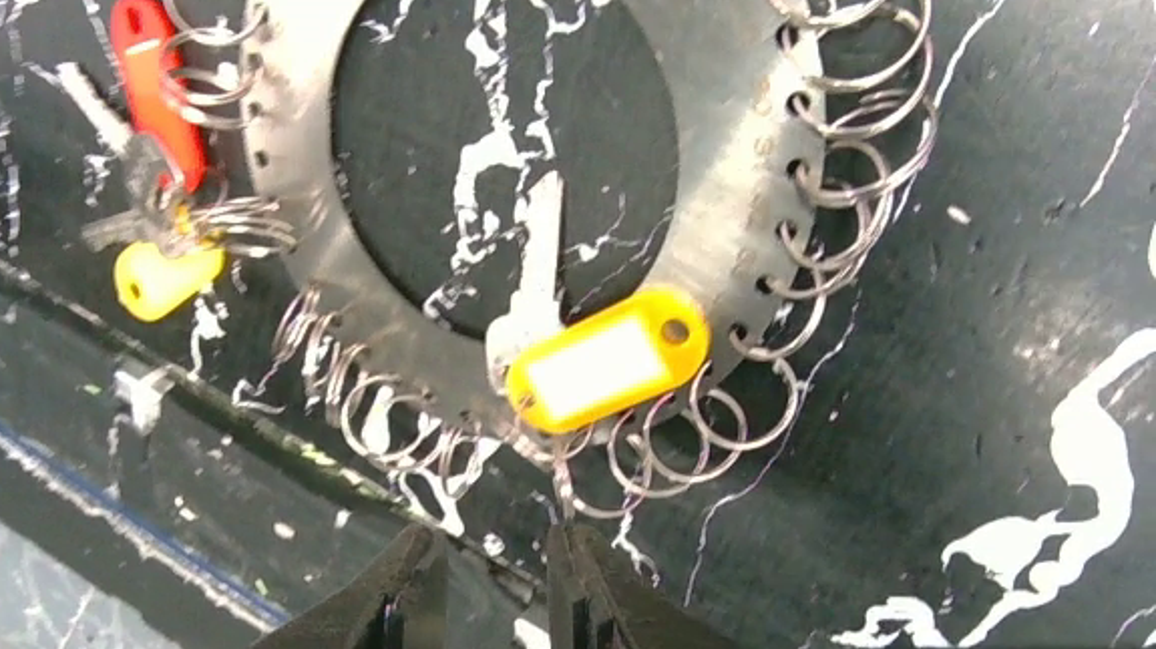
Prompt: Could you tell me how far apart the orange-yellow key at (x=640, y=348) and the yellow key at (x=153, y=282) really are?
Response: 15.1 cm

